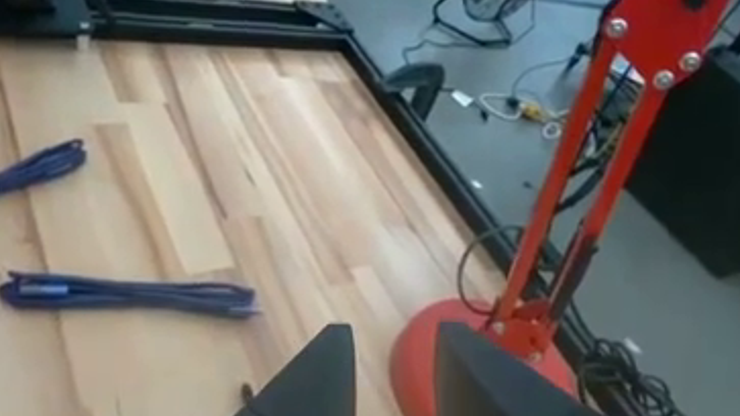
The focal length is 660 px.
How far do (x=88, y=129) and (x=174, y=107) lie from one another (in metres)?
0.090

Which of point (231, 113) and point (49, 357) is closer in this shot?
point (49, 357)

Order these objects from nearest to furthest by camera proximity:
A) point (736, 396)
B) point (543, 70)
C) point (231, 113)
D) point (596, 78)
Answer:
point (596, 78) → point (231, 113) → point (736, 396) → point (543, 70)

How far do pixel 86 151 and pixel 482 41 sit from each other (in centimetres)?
300.1

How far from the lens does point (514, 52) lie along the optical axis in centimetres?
338.1

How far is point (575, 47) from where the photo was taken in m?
3.680

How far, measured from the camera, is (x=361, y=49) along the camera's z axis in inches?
31.96

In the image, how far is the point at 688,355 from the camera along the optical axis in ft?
6.786

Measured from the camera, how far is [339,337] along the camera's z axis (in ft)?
0.323

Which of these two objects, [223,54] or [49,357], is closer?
[49,357]

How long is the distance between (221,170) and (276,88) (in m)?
0.161

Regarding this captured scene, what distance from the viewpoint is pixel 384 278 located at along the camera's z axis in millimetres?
562

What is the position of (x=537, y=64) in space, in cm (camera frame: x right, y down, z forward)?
(82.1, -70.8, 334.7)

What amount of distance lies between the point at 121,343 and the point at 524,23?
360.1cm

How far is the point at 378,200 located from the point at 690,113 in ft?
7.071

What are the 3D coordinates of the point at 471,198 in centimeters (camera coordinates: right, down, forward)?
(10.1, -0.9, 66.9)

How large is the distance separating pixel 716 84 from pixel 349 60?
6.516ft

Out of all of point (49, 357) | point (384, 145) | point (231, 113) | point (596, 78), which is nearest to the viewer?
point (596, 78)

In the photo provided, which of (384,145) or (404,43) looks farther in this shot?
(404,43)

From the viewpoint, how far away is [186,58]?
691 millimetres

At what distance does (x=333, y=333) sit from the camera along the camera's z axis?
3.80 inches

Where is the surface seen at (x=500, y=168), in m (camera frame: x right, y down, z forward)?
(0.480, -0.145, 2.493)

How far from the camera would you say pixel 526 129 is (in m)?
2.805
